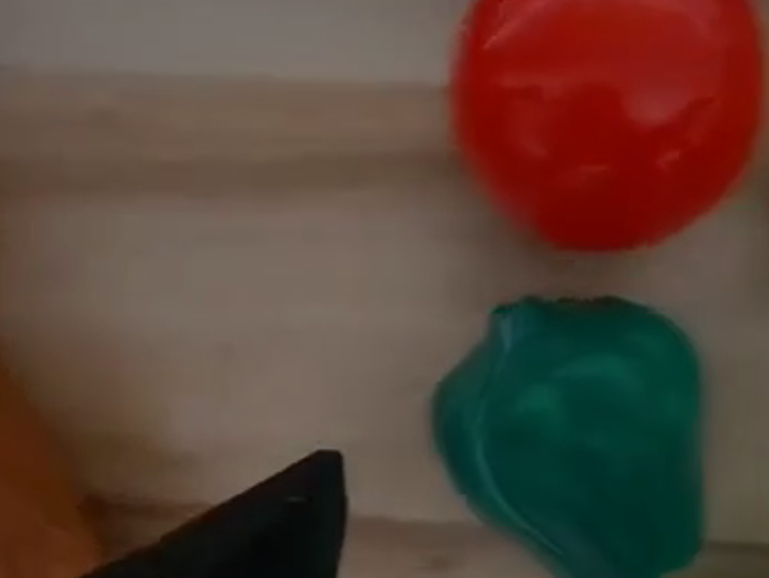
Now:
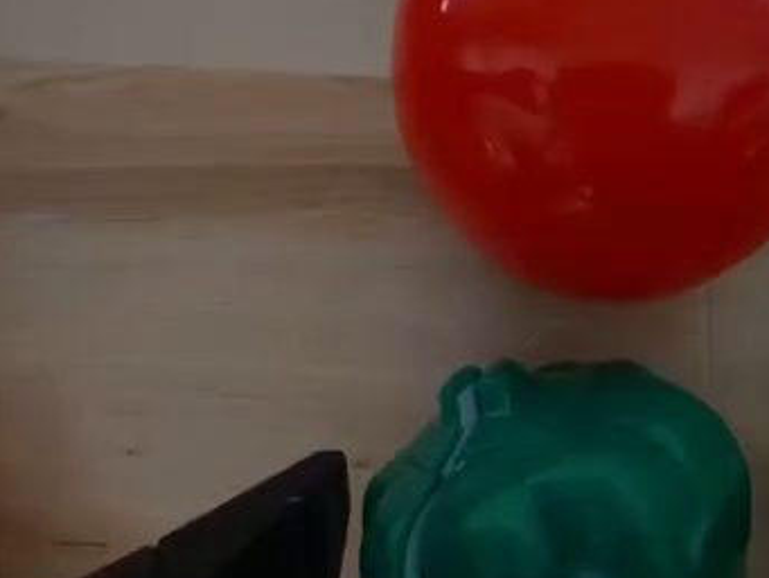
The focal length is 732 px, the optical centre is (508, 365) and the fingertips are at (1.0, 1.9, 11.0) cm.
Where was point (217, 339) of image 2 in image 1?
[294, 292]
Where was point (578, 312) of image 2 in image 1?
[575, 261]
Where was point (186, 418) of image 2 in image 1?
[273, 356]
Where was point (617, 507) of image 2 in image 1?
[616, 391]
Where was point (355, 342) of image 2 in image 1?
[404, 289]
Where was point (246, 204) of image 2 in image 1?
[311, 185]
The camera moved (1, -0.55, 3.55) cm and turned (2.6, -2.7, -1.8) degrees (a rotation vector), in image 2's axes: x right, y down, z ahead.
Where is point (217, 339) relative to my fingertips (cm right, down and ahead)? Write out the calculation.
Match in image 1: (294, 292)
Lens distortion: small
Without the rotation = (294, 292) rotated by (-2.6, 2.7, 1.8) degrees = (333, 320)
Disparity in x = 333 - 217 = 116 px
Pixels from centre = 333 - 508 = -175 px
Depth = (focal length * move right - pixels from centre * move ahead) / disparity = (732 * 1 - (-175) * 3.55) / 116 = (732 - (-621.25)) / 116 = 1353.25 / 116 = 11.7 cm
Right of the camera = (x - centre x) * depth / focal length = (217 - 508) * 11.7 / 732 = -4.7 cm
Down from the camera = (y - centre y) * depth / focal length = (339 - 365) * 11.7 / 732 = -0.4 cm
From the fingertips = (right, down, depth) - fingertips = (-4.7, -0.4, 11.7) - (1.0, 1.9, 11.0) = (-5.7, -2.3, 0.7) cm
If I closed now, would that point be between the fingertips? no
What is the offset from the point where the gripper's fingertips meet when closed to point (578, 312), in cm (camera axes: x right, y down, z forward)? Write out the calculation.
Match in image 1: (575, 261)
Lens distortion: small
Without the rotation = (575, 261) rotated by (-2.6, 2.7, 1.8) degrees = (612, 297)
Disparity in x = 612 - 578 = 34 px
Pixels from centre = 612 - 508 = 104 px
Depth = (focal length * move right - pixels from centre * move ahead) / disparity = (732 * 1 - 104 * 3.55) / 34 = (732 - 369.2) / 34 = 362.8 / 34 = 10.7 cm
Right of the camera = (x - centre x) * depth / focal length = (578 - 508) * 10.7 / 732 = 1.0 cm
Down from the camera = (y - centre y) * depth / focal length = (312 - 365) * 10.7 / 732 = -0.8 cm
From the fingertips = (right, down, depth) - fingertips = (1.0, -0.8, 10.7) - (1.0, 1.9, 11.0) = (0.0, -2.7, -0.3) cm
If I closed now, would that point be between the fingertips? no
